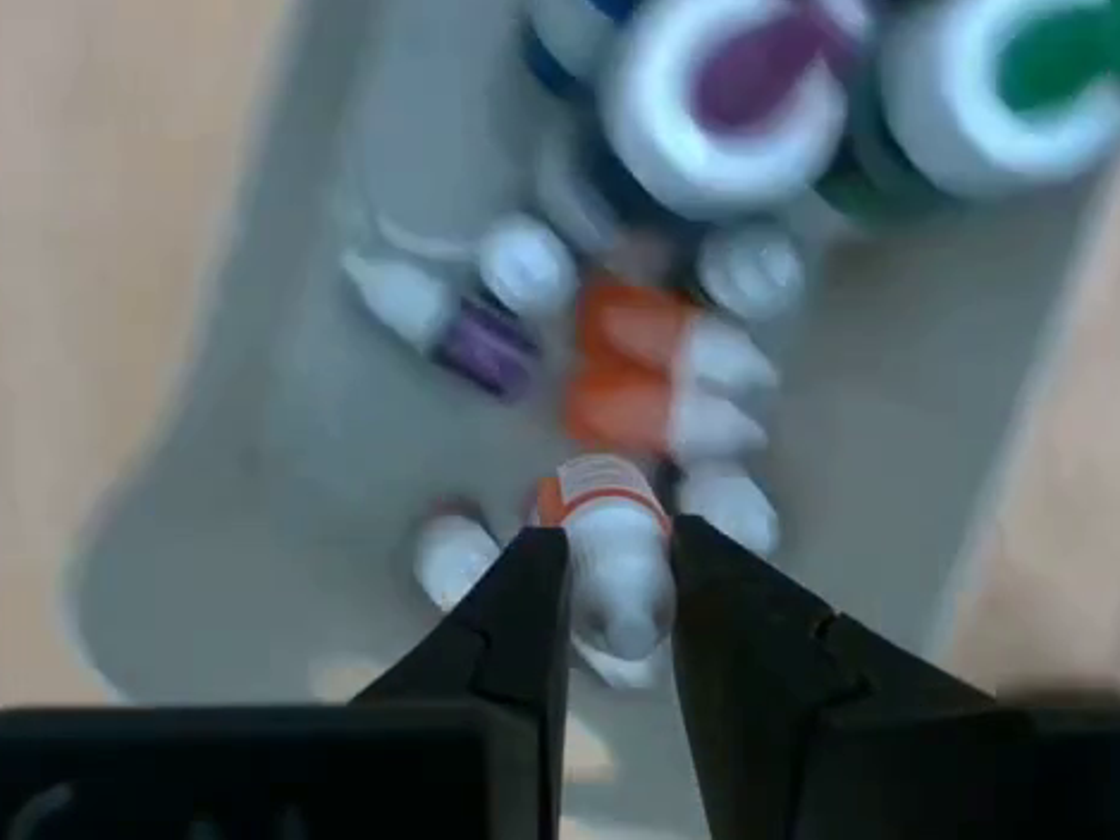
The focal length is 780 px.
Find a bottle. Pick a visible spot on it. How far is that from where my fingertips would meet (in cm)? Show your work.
Where the fingertips would meet: pixel (616, 546), depth ≈ 10.9 cm
Bottle: pixel (459, 330), depth ≈ 17.6 cm
Ahead = object depth − fingertip depth = 17.6 − 10.9 = 6.7 cm
Right of the fingertips ≈ -2.9 cm
Down from the fingertips ≈ -3.8 cm
Total distance = √(ahead² + right² + down²) = √(6.7² + (-2.9)² + (-3.8)²) = 8.2 cm
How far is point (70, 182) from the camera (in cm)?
17.9
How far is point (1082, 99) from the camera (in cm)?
9.6
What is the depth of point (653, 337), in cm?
18.3
